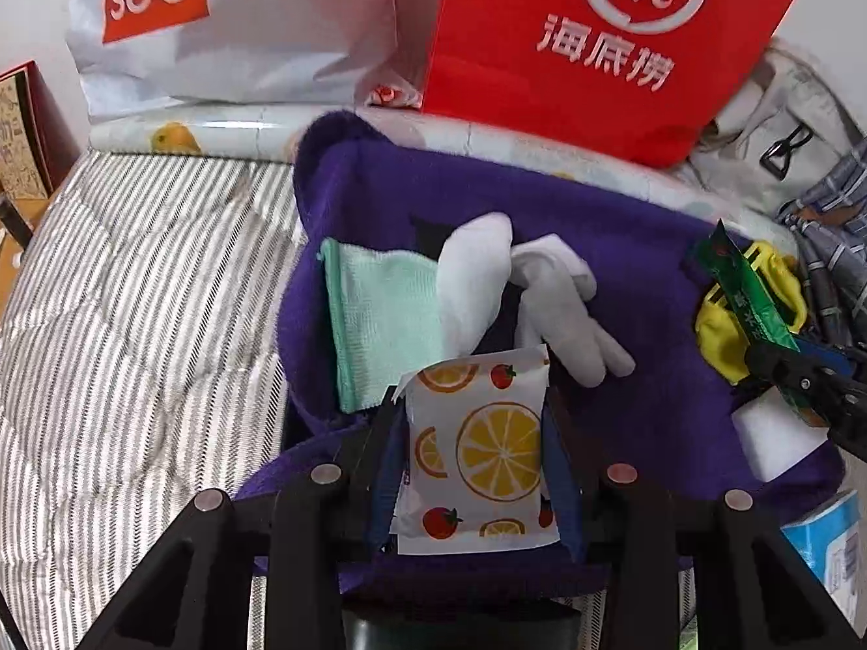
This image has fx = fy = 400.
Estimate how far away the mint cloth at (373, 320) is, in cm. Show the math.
True span ≈ 4.4 cm
Endpoints: (331, 326), (437, 311)
Apparent span = √((437 - 331)² + (326 - 311)²) = 107 px
Depth = focal length × true span / apparent span = 400 × 4.4 / 107 = 16.4 cm
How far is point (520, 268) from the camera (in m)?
0.171
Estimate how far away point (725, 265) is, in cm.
18.3
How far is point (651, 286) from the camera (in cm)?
23.9
